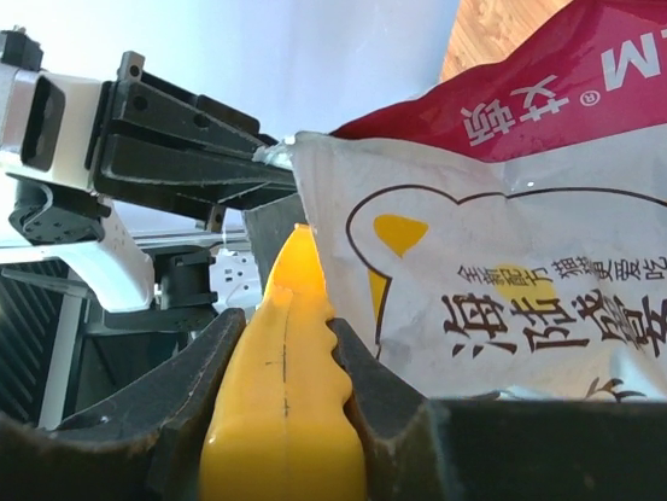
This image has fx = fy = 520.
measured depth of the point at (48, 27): 64 centimeters.
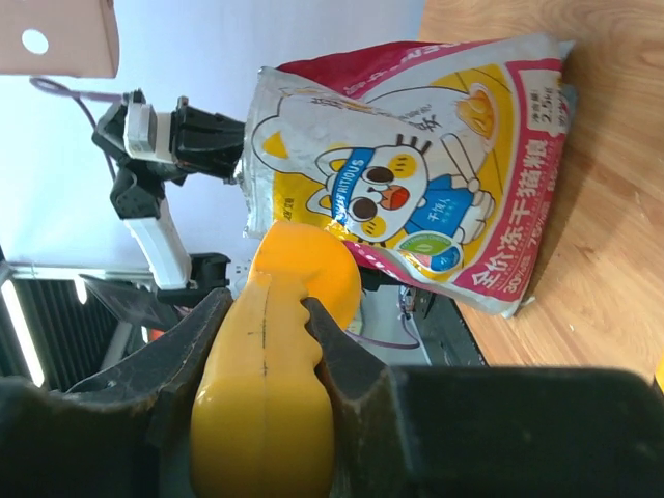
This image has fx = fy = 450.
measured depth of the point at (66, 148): 89 centimeters.
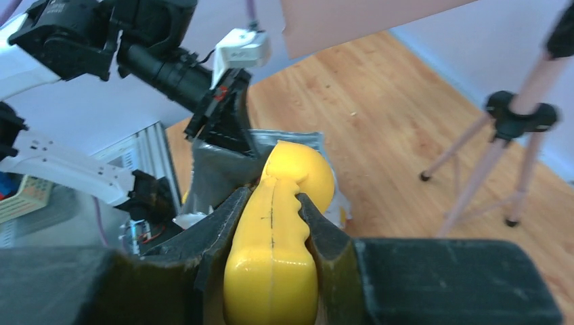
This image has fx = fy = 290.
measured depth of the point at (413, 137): 64 centimeters.
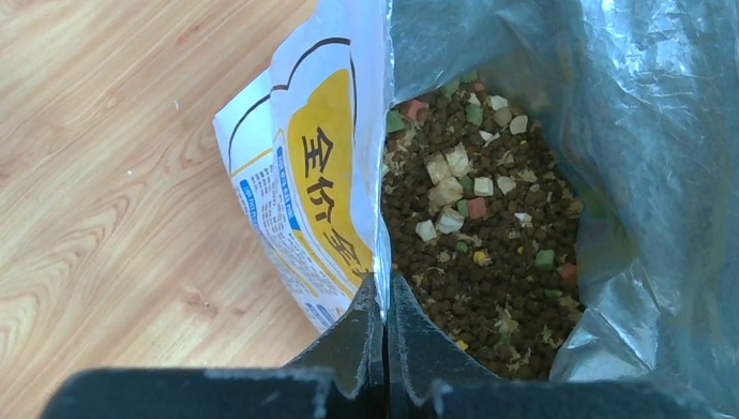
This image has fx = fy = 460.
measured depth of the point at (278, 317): 38 centimeters.
